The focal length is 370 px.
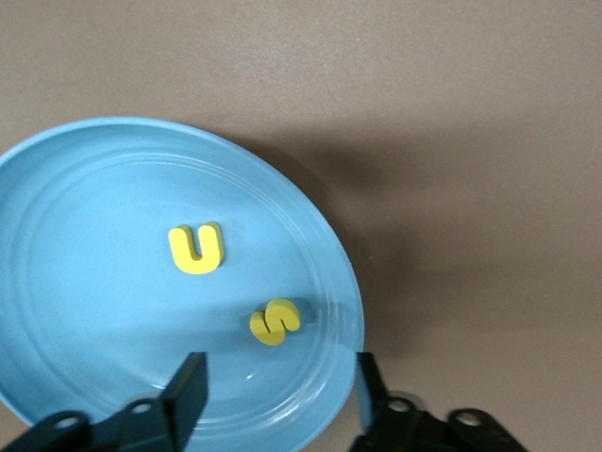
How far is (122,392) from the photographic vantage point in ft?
0.679

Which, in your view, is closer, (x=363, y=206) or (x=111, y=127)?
(x=111, y=127)

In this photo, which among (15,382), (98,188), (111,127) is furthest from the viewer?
(15,382)

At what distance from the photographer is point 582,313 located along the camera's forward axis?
0.187 m

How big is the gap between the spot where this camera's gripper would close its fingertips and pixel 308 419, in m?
0.048

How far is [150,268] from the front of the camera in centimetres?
18.3

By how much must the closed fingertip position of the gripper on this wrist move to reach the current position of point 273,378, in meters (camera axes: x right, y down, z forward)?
(-0.006, 0.018, 0.034)

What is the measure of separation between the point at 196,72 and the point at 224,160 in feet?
0.139

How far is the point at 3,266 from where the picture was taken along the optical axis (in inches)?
6.98

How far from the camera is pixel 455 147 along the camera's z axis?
0.539 ft

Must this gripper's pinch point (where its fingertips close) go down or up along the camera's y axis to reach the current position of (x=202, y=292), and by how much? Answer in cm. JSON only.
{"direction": "up", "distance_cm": 3.0}

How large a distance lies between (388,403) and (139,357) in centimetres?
14.7

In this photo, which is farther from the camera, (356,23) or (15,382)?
(15,382)

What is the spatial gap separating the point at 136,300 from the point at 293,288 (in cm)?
8.2

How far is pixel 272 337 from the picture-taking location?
0.186m

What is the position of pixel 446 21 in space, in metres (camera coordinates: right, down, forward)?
(0.059, -0.086, 0.148)

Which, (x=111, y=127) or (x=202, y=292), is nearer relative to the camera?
(x=111, y=127)

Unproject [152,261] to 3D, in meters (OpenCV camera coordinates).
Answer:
(-0.076, 0.016, 0.182)

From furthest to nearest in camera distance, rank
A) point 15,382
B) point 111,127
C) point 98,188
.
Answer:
point 15,382
point 98,188
point 111,127

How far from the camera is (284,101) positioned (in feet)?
0.529

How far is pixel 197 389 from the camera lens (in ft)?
0.460

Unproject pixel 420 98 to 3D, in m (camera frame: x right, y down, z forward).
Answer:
(0.051, -0.057, 0.158)

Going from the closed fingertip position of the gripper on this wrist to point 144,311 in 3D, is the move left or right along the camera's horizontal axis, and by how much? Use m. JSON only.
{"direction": "left", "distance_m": 0.074}

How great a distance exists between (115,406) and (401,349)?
0.166 meters

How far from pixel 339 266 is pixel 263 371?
0.264 feet

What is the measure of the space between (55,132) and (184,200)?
0.058 m

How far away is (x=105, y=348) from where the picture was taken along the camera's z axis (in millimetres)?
199
